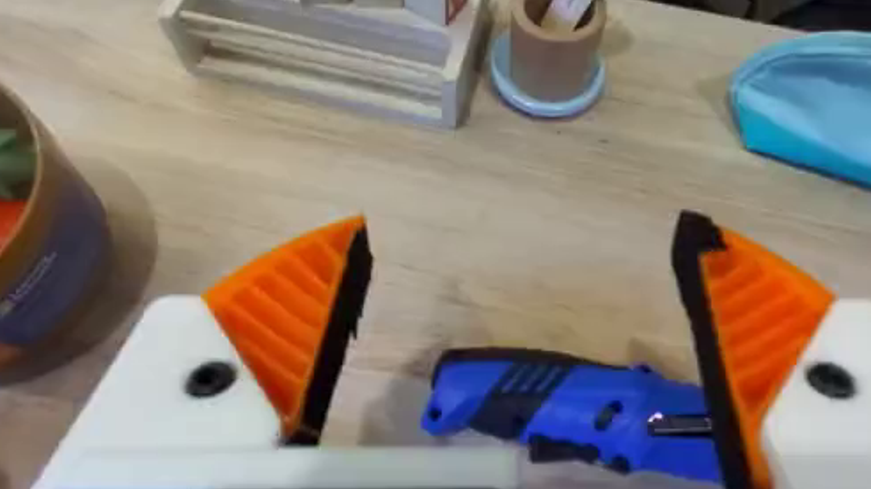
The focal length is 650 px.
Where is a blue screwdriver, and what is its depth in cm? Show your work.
Pixel: (570, 413)
Edges: (570, 459), (584, 361)
Span in pixels = √((584 − 570)² + (459 − 361)²) = 99 px
True span ≈ 4.7 cm
Depth = focal length × true span / span in pixels = 650 × 4.7 / 99 = 30.9 cm
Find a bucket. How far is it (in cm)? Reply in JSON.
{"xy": [2, 254], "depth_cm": 26.4}
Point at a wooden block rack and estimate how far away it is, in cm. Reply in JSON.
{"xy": [330, 11], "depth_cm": 39.7}
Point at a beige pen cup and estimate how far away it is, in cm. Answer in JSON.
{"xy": [556, 46], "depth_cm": 38.6}
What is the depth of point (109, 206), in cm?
38.2
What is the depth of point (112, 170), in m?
0.392
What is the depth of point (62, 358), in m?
0.339
